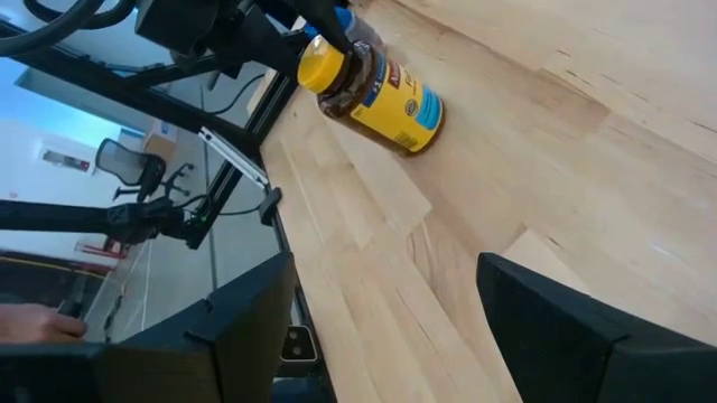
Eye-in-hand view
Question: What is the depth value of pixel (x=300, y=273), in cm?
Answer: Approximately 46.4 centimeters

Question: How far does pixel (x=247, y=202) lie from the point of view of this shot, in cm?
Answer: Approximately 72.1 centimeters

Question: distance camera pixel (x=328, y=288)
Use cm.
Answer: Approximately 41.2 centimeters

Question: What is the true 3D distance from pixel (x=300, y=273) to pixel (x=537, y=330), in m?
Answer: Approximately 0.407 meters

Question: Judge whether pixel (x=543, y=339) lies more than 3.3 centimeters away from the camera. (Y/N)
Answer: Y

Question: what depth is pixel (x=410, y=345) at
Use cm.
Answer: Approximately 30.6 centimeters

